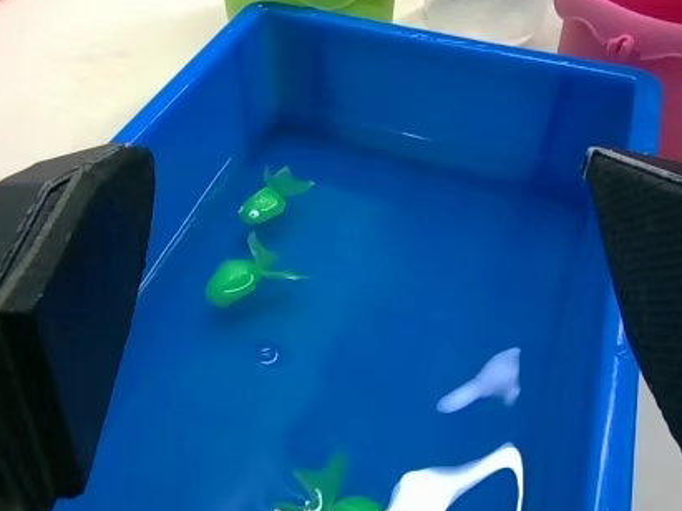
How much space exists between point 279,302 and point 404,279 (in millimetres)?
53

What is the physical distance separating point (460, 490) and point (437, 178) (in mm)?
153

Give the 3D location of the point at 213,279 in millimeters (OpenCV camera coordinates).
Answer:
(-52, 9, 269)

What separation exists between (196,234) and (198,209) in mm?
14

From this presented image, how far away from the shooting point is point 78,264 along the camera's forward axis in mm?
66

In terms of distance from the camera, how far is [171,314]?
0.862ft

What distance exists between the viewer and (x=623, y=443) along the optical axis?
0.164 m

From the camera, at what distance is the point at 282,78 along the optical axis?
326 mm

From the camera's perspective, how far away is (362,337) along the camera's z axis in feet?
0.848

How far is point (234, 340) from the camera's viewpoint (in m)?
0.257

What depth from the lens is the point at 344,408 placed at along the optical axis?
239 millimetres

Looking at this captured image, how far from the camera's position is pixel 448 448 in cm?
22.6

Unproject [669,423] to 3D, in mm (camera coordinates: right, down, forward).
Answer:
(39, 20, 79)

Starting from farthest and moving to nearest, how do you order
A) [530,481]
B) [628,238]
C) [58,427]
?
[530,481] > [628,238] > [58,427]

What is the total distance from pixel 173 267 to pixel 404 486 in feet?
0.426

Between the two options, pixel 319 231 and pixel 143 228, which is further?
pixel 319 231

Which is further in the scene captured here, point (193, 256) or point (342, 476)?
point (193, 256)

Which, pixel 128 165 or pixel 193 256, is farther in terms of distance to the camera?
pixel 193 256

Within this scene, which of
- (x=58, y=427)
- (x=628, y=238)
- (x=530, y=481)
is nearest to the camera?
(x=58, y=427)

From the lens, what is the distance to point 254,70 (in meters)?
0.311

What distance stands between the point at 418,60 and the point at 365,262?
96 millimetres

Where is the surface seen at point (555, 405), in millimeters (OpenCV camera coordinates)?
(73, 51, 230)

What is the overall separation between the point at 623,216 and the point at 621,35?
23.4 cm
